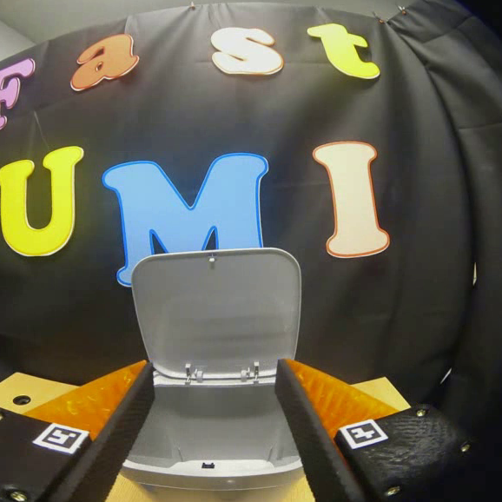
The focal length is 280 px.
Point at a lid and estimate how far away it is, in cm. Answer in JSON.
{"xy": [215, 296], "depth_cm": 31.5}
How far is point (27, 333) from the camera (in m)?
0.612
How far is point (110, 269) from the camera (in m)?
0.594
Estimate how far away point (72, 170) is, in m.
0.578
